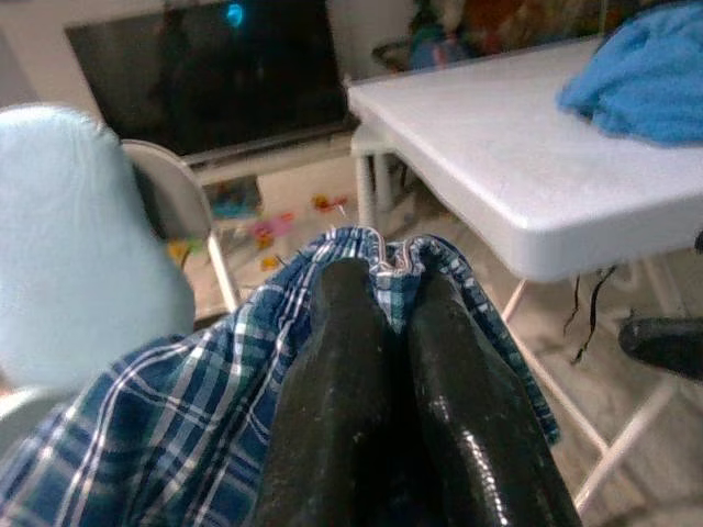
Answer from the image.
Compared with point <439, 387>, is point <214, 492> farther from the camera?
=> Yes.
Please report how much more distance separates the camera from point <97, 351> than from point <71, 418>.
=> Looks like 56.9cm.
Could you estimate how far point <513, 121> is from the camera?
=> Roughly 50.6cm.
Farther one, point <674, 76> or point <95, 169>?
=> Looks like point <95, 169>.
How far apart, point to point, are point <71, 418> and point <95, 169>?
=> It's about 68.5cm.
